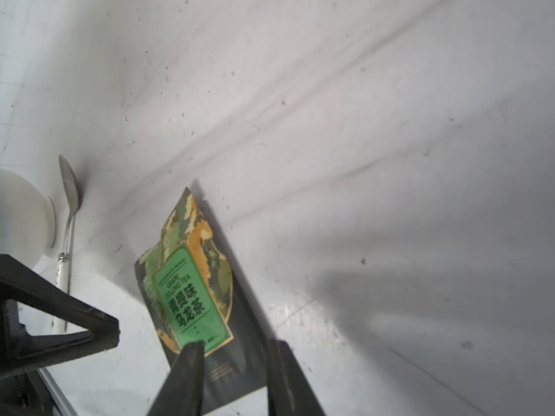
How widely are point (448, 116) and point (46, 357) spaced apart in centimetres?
20.8

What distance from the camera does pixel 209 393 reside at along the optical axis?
150mm

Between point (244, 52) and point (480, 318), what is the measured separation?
11.4cm

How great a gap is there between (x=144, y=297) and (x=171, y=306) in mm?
29

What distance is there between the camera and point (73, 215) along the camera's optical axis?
0.252 metres

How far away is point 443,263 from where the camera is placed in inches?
3.53

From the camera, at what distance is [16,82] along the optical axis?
366 mm

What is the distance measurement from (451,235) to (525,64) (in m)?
0.041

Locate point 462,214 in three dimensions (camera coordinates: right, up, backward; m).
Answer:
(0.047, -0.001, -0.086)

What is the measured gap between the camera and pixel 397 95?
0.297 ft

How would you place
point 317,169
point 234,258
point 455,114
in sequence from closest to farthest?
point 455,114 → point 317,169 → point 234,258

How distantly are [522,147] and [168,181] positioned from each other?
0.145 metres

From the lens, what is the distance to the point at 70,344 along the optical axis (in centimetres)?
15.2

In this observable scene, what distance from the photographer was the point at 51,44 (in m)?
0.270

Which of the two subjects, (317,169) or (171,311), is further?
(171,311)

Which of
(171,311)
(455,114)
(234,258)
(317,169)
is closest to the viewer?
(455,114)

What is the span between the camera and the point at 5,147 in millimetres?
428

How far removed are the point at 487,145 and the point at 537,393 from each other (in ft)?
0.182

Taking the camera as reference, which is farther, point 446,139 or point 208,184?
point 208,184

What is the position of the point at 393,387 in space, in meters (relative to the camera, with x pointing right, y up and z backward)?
(0.034, -0.051, -0.101)

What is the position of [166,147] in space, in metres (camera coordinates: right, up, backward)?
(-0.063, 0.032, -0.159)

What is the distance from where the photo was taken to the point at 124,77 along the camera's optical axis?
0.593ft

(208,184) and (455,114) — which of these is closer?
(455,114)
